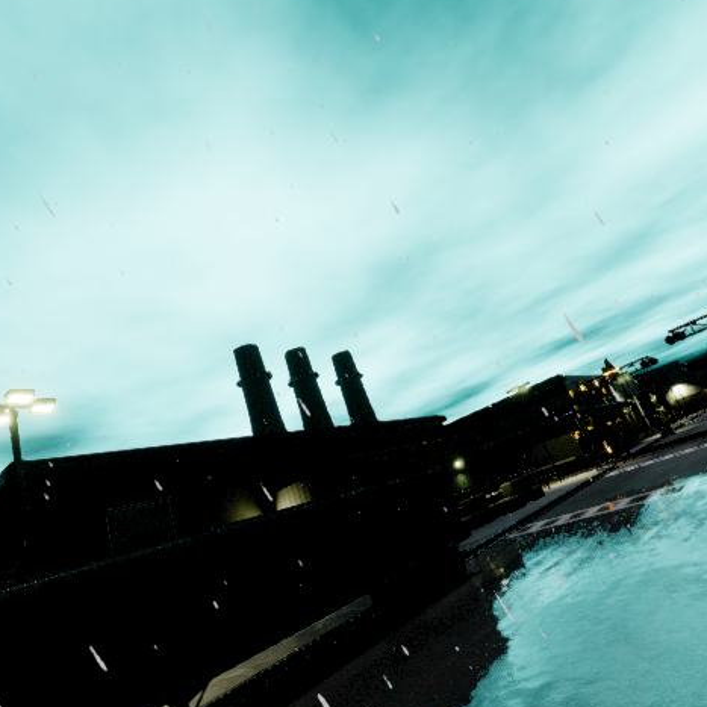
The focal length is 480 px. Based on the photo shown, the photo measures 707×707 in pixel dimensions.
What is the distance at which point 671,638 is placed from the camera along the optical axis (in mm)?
7328

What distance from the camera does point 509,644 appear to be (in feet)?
30.9

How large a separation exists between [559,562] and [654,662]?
28.3 ft

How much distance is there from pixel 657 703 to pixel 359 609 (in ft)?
42.1

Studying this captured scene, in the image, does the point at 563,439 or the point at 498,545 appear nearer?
the point at 498,545

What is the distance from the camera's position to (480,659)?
9140 mm

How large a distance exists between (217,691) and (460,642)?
6.82 m

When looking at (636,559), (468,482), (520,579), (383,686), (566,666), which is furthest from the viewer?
(468,482)

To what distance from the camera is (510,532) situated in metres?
25.0

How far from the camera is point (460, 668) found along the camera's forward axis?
29.6 feet

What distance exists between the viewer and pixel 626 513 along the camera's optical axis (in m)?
19.1

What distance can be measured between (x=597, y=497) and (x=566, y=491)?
719 centimetres

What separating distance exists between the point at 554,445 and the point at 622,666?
49.8m

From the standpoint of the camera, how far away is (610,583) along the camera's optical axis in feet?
36.1

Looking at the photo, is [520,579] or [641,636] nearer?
[641,636]

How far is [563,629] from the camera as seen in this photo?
9213 millimetres

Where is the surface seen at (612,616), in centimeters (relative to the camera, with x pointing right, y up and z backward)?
(484, -498, -898)

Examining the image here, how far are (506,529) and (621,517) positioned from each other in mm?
7499

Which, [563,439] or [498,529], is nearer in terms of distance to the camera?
[498,529]

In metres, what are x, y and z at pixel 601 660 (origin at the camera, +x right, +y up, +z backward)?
(3.82, -4.78, -7.37)

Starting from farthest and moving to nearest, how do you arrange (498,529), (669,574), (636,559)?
(498,529) > (636,559) > (669,574)

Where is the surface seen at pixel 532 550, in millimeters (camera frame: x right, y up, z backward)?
(6828, -7637, -18393)

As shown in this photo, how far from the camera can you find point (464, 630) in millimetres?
11309
